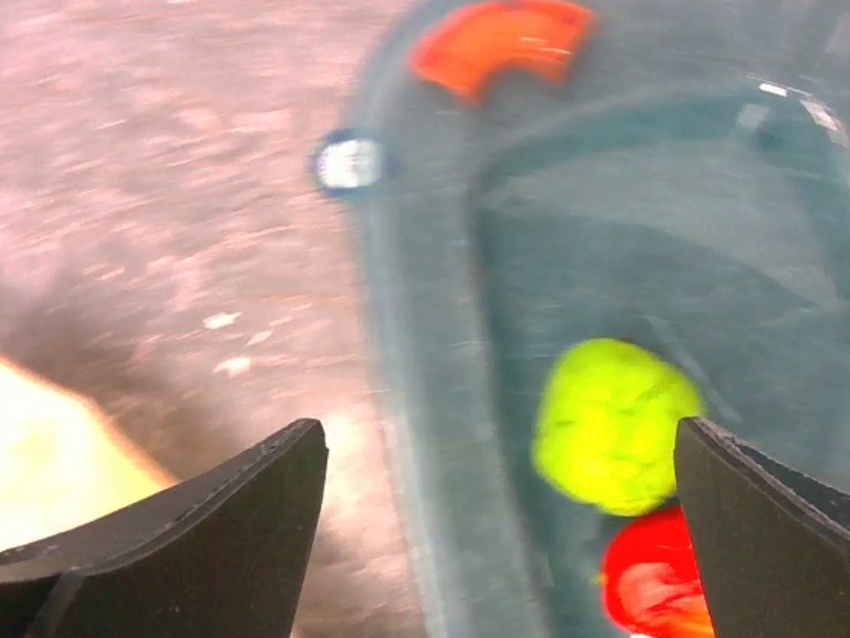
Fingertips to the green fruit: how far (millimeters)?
~112mm
